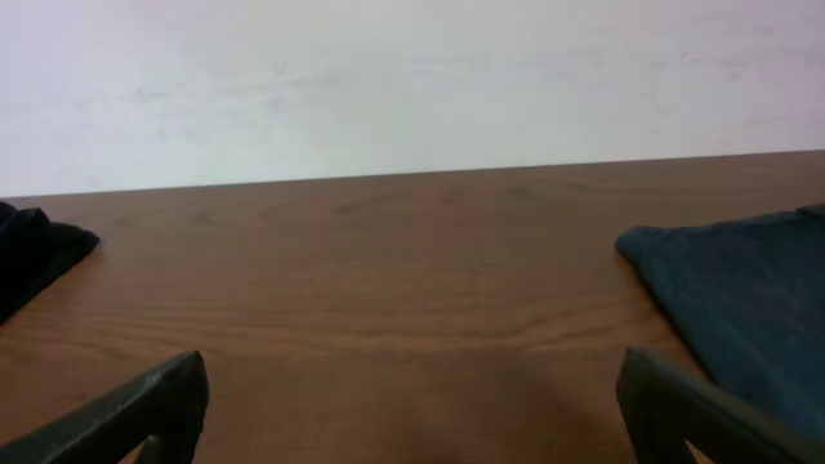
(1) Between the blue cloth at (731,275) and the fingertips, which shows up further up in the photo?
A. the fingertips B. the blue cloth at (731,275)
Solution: B
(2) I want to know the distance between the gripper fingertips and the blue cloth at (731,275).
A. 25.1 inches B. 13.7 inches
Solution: B
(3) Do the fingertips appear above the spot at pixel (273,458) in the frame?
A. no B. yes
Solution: B
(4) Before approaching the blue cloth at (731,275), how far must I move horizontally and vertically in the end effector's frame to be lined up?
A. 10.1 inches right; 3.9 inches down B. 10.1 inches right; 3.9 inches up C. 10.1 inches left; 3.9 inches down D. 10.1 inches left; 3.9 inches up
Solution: A
